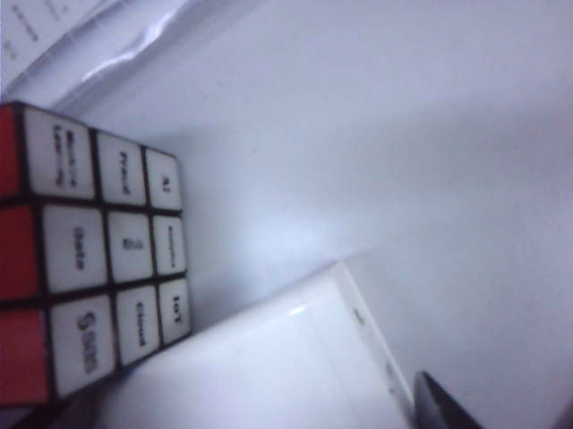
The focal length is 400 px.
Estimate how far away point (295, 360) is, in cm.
8.1
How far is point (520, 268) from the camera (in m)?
0.110
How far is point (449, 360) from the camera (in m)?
0.113
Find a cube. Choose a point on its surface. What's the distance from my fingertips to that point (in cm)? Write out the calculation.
Where the fingertips would meet: pixel (254, 378), depth ≈ 9.5 cm
Cube: pixel (98, 249), depth ≈ 9.2 cm
Forward = object depth − fingertip depth = 9.2 − 9.5 = -0.3 cm
Right of the fingertips ≈ -3.5 cm
Down from the fingertips ≈ -3.0 cm
Total distance = √(forward² + right² + down²) = √((-0.3)² + (-3.5)² + (-3.0)²) = 4.6 cm
